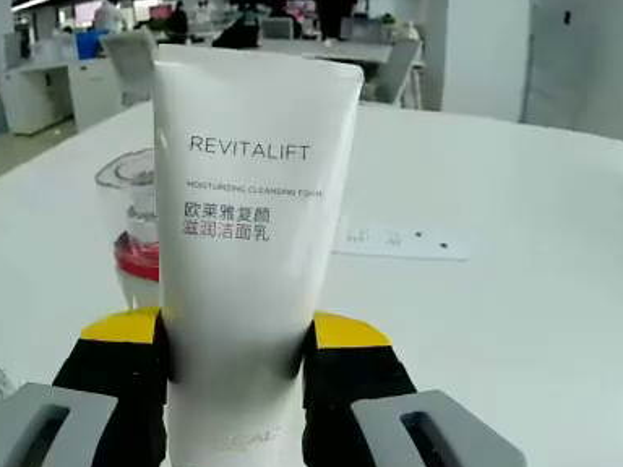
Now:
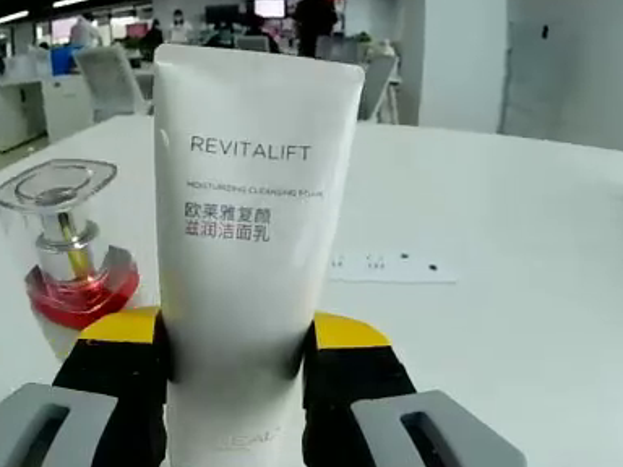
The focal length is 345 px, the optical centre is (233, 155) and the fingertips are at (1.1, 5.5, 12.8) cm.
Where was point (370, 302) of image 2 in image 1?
[387, 278]
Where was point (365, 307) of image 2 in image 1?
[382, 284]
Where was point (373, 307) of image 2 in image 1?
[389, 284]
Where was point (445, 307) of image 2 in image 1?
[454, 282]
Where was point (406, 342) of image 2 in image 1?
[415, 325]
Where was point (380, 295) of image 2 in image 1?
[396, 271]
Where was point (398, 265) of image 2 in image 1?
[412, 242]
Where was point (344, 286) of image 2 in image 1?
[365, 260]
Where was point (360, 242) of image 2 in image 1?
[379, 219]
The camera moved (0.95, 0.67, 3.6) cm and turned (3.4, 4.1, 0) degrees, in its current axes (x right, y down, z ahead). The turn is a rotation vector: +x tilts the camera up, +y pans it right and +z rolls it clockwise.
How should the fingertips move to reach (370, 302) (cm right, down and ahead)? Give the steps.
In image 1: (387, 278)
Lens distortion: too large to triangulate
Depth ≈ 25.5 cm
Right of the camera ≈ 11.6 cm
Down from the camera ≈ 12.4 cm
From the fingertips = (right, down, depth) − fingertips = (11.6, 12.4, 25.5) − (1.1, 5.5, 12.8) = (10.5, 6.9, 12.7) cm
Between the fingers? no
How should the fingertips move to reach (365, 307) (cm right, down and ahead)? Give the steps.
In image 1: (382, 284)
Lens distortion: too large to triangulate
Depth ≈ 25.2 cm
Right of the camera ≈ 11.1 cm
Down from the camera ≈ 12.6 cm
From the fingertips = (right, down, depth) − fingertips = (11.1, 12.6, 25.2) − (1.1, 5.5, 12.8) = (10.0, 7.1, 12.4) cm
Between the fingers? no
